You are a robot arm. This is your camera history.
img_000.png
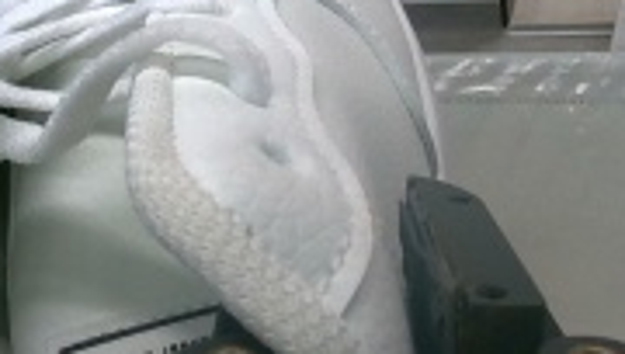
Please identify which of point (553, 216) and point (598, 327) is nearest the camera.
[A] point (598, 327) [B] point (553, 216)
[A]
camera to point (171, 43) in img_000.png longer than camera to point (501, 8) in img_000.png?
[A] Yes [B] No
[B]
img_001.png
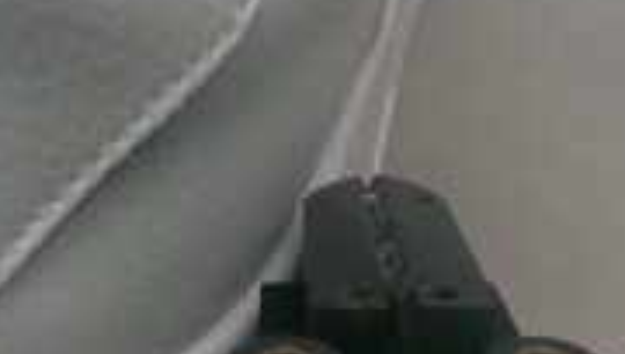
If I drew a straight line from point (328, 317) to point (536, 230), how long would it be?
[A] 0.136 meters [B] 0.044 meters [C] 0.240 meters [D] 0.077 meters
[D]
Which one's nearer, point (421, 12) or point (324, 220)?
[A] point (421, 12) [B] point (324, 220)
[B]
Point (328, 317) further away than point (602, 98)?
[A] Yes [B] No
[B]
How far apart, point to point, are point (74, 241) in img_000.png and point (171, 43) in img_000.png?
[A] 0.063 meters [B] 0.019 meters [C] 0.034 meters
[C]
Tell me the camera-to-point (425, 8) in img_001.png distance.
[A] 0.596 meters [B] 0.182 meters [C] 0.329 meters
[B]
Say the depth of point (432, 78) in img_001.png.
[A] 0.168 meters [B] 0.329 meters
[A]
